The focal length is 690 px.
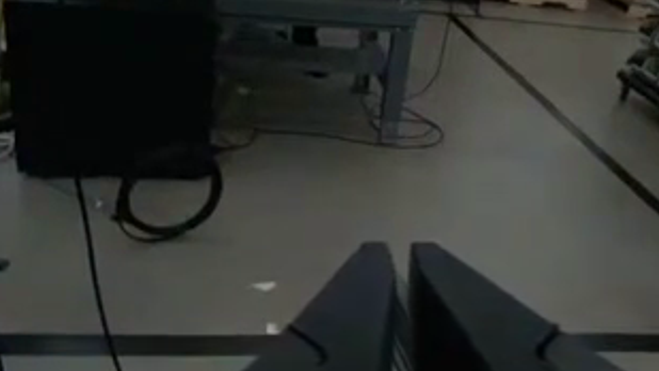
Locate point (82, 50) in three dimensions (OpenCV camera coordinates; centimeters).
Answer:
(-74.0, -40.6, 206.4)

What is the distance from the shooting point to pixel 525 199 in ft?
8.175

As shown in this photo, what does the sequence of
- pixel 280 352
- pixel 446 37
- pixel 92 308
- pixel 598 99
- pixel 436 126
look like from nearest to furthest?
pixel 280 352, pixel 92 308, pixel 436 126, pixel 598 99, pixel 446 37

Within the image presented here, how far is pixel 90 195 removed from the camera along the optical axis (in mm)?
2174

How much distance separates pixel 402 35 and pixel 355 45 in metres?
0.528

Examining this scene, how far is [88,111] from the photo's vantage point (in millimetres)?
2157

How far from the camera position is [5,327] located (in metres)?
1.625

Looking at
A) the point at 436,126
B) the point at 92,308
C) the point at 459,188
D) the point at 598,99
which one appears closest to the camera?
the point at 92,308

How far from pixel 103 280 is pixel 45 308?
0.164m

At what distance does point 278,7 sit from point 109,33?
61.5cm

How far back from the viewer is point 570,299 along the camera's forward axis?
1.981 meters

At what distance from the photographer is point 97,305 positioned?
172.8 centimetres

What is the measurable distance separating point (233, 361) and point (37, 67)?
109.4 cm

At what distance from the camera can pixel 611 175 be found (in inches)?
107.62

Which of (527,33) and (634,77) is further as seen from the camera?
(527,33)

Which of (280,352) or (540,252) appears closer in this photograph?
(280,352)

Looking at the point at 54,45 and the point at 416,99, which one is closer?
the point at 54,45

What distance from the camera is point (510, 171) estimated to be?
2.676 metres

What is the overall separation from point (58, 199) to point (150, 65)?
1.631 feet

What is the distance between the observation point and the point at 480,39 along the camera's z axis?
426.8cm

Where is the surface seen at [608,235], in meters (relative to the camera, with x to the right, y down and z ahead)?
(0.948, 0.170, 2.324)

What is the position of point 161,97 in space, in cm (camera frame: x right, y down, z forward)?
(-53.3, -28.1, 218.9)

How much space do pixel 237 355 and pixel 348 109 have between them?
1599 mm
